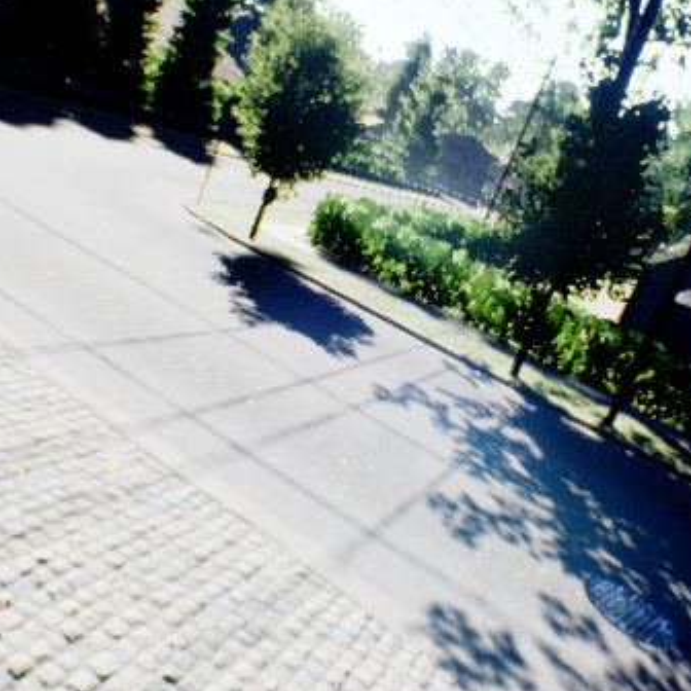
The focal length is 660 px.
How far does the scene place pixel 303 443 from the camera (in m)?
8.78

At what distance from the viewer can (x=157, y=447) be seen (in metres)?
7.54

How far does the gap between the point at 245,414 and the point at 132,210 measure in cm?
961

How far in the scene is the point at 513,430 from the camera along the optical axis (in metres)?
12.0

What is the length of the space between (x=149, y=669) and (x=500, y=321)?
47.4 feet

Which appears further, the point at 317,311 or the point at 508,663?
the point at 317,311

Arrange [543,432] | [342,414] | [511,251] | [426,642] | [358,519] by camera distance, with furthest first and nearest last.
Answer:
[511,251]
[543,432]
[342,414]
[358,519]
[426,642]

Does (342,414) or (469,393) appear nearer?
(342,414)

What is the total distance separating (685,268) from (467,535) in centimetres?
842

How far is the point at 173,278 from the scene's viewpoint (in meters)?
13.0

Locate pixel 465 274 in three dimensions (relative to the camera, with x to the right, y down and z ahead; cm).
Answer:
(343, -203, 1802)

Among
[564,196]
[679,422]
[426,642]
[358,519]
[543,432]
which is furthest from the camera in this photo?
[679,422]

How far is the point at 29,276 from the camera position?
34.9 feet

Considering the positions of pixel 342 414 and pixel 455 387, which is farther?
pixel 455 387

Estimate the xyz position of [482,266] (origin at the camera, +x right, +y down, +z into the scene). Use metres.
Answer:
(4.07, -2.36, 18.78)

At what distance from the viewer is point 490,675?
6003 mm

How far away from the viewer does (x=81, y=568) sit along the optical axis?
5.57m

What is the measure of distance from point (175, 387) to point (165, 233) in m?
7.95

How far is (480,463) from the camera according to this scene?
10149 mm

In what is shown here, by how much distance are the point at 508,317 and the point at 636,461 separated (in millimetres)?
5782

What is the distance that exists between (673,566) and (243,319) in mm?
8081

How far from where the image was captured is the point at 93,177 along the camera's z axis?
725 inches

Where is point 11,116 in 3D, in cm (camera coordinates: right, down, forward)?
(-1068, -755, 2228)
